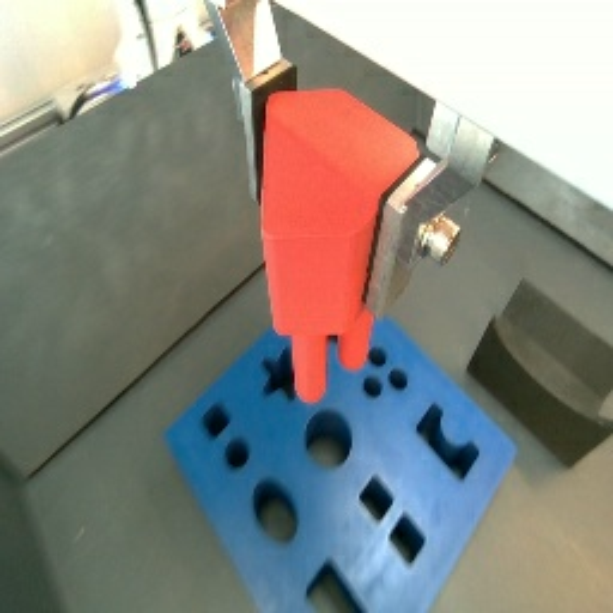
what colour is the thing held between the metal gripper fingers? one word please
red
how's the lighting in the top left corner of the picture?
very bright and washed out
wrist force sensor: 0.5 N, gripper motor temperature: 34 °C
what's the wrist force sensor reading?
the wrist force sensor reads 0.5 N.
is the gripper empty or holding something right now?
holding something
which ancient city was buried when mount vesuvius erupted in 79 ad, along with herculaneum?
pompeii was buried in that eruption.
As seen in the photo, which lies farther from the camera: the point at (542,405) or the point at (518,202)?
The point at (518,202).
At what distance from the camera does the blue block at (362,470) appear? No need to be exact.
319 millimetres.
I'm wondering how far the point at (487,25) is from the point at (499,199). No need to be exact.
551 millimetres.
